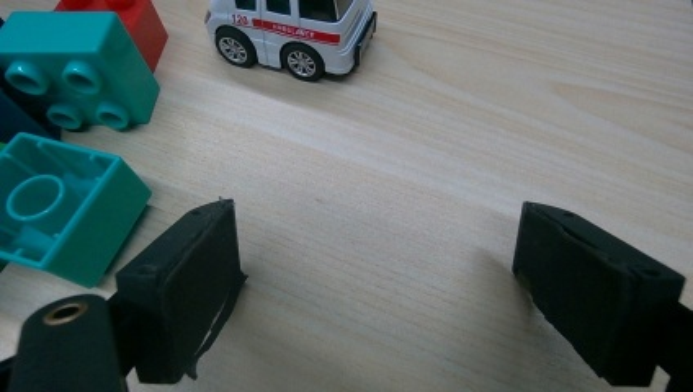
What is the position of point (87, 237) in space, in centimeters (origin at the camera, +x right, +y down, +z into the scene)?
(-6.6, 1.1, 9.0)

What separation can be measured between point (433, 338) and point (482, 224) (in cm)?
3.9

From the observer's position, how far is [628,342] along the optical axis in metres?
0.060

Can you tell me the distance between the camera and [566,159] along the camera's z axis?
124 millimetres

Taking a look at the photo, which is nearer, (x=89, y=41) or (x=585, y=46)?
(x=89, y=41)

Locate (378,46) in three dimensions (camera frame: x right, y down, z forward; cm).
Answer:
(1.4, -6.4, 15.2)

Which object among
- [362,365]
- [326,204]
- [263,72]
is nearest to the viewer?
[362,365]

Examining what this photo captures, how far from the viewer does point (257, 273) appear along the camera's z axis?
0.336 ft

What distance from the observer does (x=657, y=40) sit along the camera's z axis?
0.156 meters

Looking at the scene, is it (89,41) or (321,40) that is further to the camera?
(321,40)

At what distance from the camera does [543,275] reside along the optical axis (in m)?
0.080

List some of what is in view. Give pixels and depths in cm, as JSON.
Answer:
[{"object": "toy ambulance", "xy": [291, 28], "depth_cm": 12.4}]

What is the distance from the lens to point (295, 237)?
4.25 inches

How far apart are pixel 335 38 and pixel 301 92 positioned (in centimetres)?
2.5

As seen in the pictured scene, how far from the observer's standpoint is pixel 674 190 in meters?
0.118

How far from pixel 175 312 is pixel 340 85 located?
10.5 cm

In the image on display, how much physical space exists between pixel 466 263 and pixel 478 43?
10.2cm

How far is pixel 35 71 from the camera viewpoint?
0.104 meters
